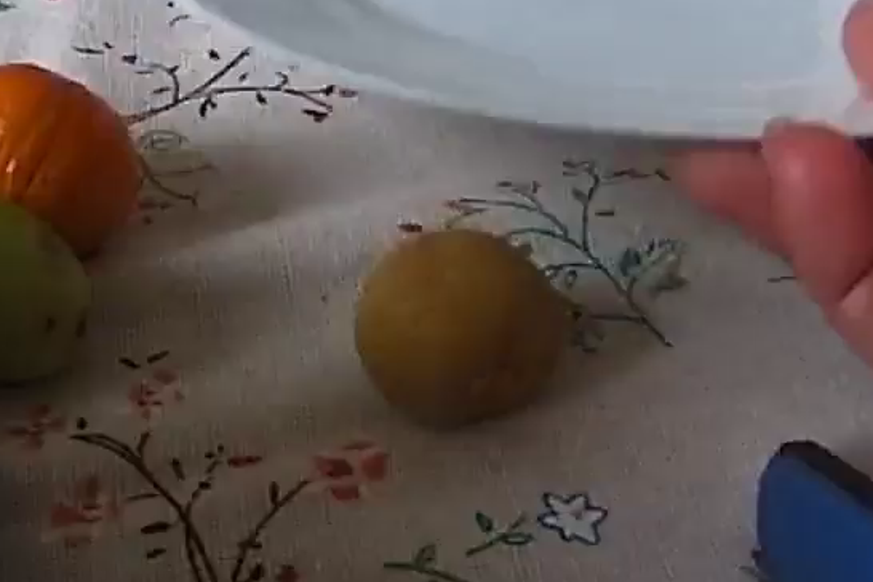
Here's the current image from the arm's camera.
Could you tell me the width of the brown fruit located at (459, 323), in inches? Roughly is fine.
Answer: 1in.
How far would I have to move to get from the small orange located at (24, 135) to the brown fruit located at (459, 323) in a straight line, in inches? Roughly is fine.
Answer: 3in.
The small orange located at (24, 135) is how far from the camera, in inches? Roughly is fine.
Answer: 7in.
